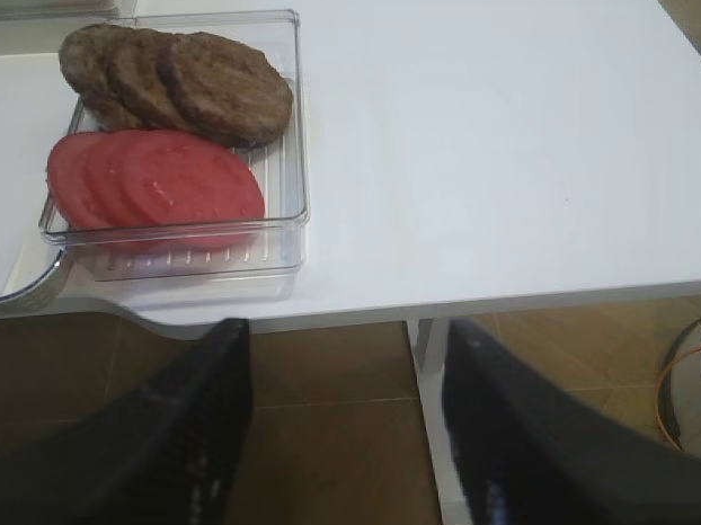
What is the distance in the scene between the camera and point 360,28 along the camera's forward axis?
45.8 cm

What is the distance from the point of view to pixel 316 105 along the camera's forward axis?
402 millimetres

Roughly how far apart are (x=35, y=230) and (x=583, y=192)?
0.341 meters

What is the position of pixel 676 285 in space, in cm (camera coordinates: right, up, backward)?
(18.8, -1.3, -32.1)

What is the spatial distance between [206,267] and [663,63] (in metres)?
0.384

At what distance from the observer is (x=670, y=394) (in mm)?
1089

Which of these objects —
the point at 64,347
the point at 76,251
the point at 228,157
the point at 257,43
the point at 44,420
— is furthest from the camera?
the point at 64,347

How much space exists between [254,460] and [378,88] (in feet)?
2.669

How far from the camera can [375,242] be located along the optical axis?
13.09 inches

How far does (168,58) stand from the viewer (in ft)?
1.110

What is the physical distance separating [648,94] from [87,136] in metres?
0.388

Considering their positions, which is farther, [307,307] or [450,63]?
[450,63]

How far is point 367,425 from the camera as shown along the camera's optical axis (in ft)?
3.481

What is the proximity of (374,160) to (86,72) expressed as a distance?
0.183m

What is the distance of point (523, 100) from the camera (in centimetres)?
40.6

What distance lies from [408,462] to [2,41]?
88.6cm

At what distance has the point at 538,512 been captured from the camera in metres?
0.069

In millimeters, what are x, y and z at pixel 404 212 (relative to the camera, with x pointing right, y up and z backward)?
(34, 32, -346)

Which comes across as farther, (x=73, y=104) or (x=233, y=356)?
(x=73, y=104)

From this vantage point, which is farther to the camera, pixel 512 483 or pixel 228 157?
pixel 228 157

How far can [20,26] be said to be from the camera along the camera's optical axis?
420 mm

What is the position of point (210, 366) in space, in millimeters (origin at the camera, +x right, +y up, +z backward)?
(-24, -17, -93)

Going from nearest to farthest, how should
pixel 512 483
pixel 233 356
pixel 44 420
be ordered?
1. pixel 512 483
2. pixel 233 356
3. pixel 44 420
